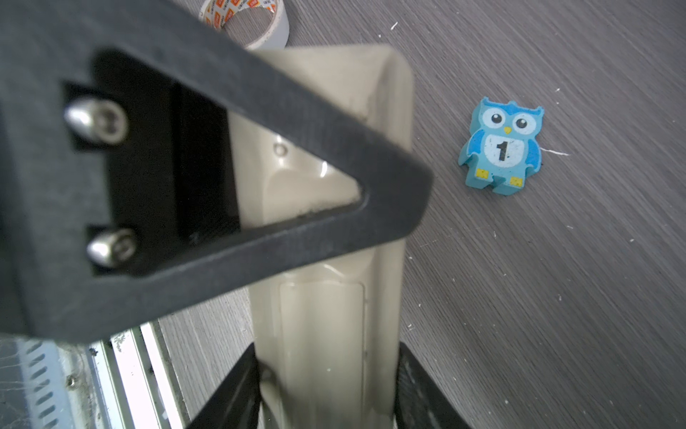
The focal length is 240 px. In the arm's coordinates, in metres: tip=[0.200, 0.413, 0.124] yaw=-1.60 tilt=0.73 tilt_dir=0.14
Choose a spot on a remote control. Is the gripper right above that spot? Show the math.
Remote control: pixel (326, 308)
Going straight down, the gripper lands at: (324, 354)
Gap right in the image ≈ 0.005 m
Gap up in the image ≈ 0.020 m
Image right, in the arm's axes = (cos(yaw), sin(yaw)) = (cos(-1.60), sin(-1.60)) = (-0.029, -1.000)
Image up, in the arm's axes = (-sin(yaw), cos(yaw)) = (1.000, -0.029)
Move = gap right × image right + gap up × image up = 0.005 × (-0.029, -1.000) + 0.020 × (1.000, -0.029) = (0.020, -0.006) m
Target = tip + move = (0.200, 0.413) + (0.020, -0.006) = (0.220, 0.407) m
Distance to move = √(0.020² + (-0.006)²) = 0.021 m
Lined up (within 0.02 m)? 0.021 ≥ 0.02, so no
